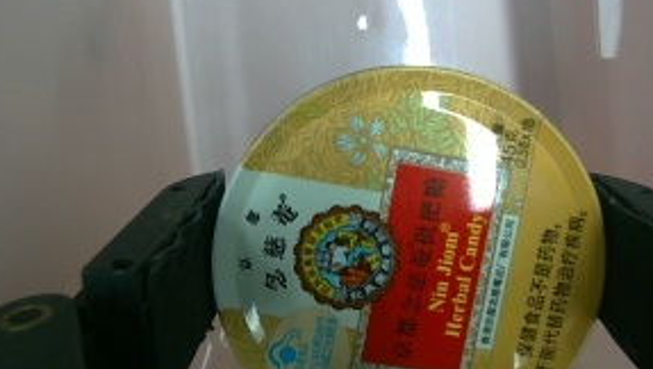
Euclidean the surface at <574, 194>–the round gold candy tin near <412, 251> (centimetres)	3
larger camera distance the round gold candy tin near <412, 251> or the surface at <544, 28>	surface at <544, 28>
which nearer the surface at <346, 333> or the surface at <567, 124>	surface at <346, 333>
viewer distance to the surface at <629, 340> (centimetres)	8
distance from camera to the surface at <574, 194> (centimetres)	8
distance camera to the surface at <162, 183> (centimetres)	19
